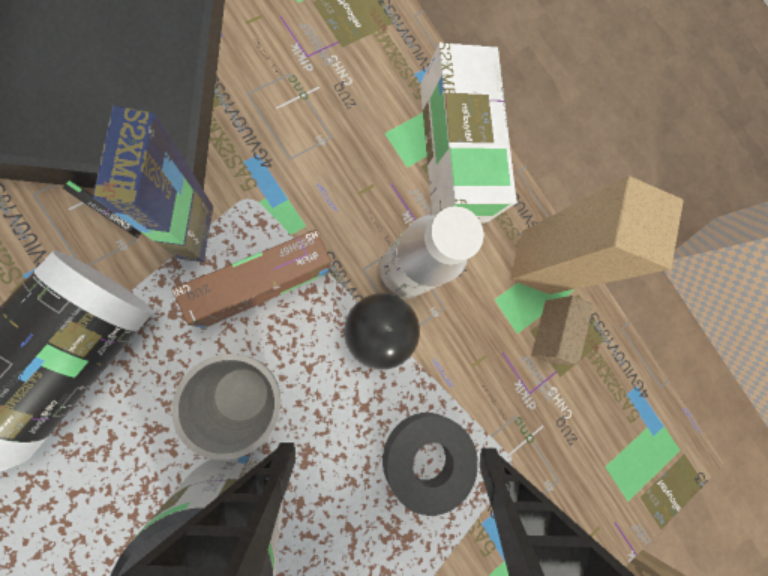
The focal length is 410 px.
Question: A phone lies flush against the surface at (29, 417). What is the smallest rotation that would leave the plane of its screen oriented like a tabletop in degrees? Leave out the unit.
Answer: 54

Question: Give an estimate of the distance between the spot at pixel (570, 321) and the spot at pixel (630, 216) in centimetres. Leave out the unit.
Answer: 10.6

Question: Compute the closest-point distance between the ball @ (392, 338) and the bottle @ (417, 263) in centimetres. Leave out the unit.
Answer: 0.5

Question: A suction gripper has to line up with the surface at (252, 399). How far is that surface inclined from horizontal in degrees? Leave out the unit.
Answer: 0

